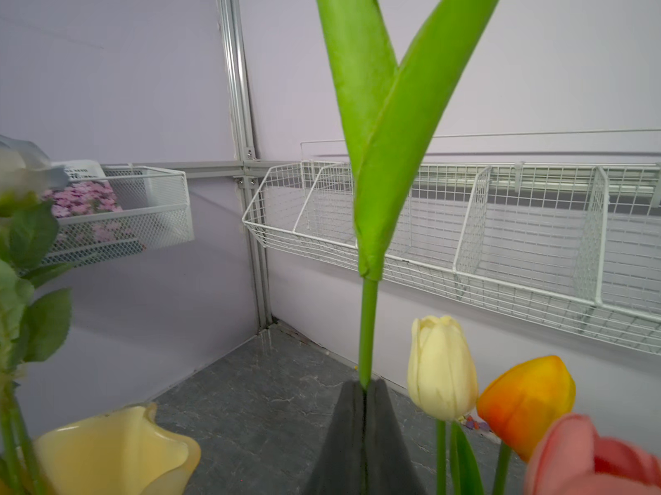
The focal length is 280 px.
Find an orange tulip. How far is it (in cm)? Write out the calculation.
Location: (530, 396)
Endpoints: (497, 435), (564, 366)
Apparent size = sqrt((564 - 497)**2 + (435 - 366)**2) = 96 px
Real size ~ 4.2 cm
Distance from the camera = focal length * real size / apparent size = 280 * 4.2 / 96 = 12.2 cm
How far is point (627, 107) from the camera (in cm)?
27.7
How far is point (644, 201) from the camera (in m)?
0.287
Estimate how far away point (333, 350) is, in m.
0.639
